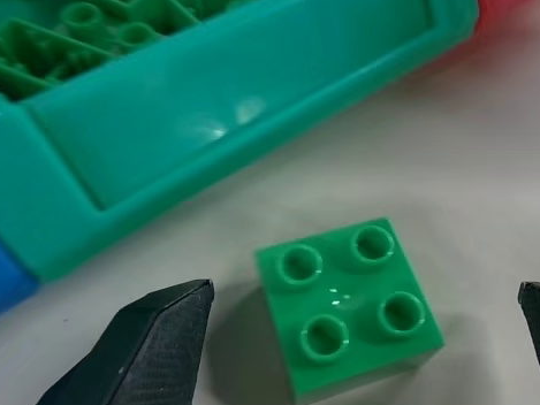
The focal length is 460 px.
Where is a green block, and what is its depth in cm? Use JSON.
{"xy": [354, 319], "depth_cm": 9.8}
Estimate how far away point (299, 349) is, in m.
0.094
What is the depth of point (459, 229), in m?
0.131
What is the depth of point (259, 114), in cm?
10.3
